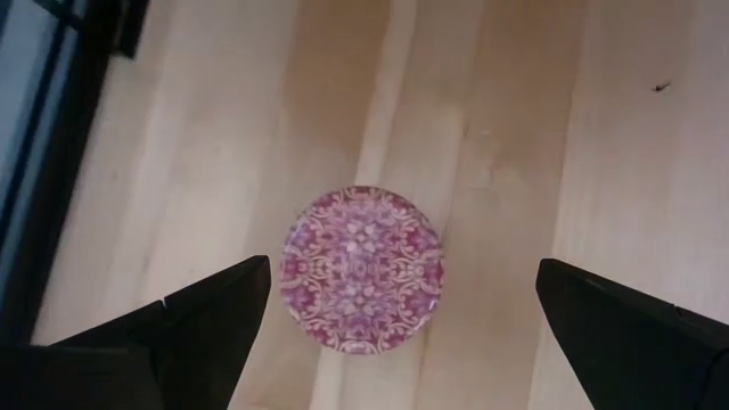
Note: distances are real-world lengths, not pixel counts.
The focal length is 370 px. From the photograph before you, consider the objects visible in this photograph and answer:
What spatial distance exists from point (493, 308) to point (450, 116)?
0.299 feet

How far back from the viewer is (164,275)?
0.181m

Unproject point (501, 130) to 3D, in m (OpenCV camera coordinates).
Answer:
(0.063, -0.037, 0.174)

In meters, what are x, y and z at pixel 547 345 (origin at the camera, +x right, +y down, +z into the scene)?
(0.079, 0.060, 0.161)

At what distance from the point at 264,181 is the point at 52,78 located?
0.116 m

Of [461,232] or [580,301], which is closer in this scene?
[580,301]

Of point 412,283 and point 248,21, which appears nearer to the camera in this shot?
point 412,283

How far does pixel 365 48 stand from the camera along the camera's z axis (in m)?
0.186

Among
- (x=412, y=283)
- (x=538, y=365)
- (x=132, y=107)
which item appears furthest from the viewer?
(x=132, y=107)

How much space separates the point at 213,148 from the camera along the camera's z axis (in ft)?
0.612

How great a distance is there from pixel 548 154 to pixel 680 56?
77 millimetres

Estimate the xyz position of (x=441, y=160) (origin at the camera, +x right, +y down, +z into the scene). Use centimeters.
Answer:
(3.5, -2.3, 17.5)

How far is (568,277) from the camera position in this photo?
9.2 cm

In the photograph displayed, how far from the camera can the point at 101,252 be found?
0.185m

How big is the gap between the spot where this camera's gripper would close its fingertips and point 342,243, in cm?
3.4

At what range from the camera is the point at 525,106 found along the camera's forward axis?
17.5 cm

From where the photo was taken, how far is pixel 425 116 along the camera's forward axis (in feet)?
0.585

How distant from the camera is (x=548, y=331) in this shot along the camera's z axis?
0.530 feet

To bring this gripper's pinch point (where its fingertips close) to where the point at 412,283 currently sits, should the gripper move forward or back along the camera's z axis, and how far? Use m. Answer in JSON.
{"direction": "forward", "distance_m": 0.023}

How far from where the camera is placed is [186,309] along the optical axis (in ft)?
0.229

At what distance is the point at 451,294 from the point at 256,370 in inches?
3.82

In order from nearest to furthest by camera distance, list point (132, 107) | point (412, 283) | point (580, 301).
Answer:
point (580, 301) → point (412, 283) → point (132, 107)

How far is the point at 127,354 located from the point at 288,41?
6.88 inches

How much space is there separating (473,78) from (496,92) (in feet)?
0.043

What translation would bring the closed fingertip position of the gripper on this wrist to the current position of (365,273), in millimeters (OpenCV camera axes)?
(-11, 5, 25)

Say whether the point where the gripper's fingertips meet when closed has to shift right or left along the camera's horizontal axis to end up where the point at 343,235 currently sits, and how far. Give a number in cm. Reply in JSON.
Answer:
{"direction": "left", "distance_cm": 1.9}
